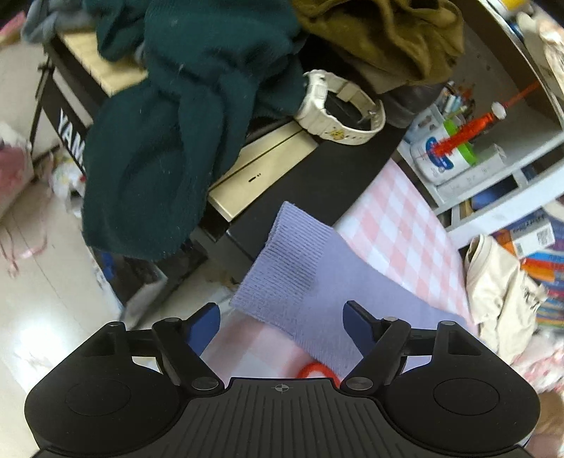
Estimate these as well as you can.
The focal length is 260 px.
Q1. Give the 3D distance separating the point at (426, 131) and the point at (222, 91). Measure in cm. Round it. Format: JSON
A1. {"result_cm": 42}

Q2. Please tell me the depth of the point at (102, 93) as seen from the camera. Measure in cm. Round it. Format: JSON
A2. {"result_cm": 15}

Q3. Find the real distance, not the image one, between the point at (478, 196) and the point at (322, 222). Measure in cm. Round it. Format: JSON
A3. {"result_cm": 38}

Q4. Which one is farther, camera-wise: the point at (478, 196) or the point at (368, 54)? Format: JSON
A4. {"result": "point at (478, 196)"}

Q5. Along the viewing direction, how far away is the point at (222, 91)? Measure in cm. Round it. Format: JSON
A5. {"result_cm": 12}

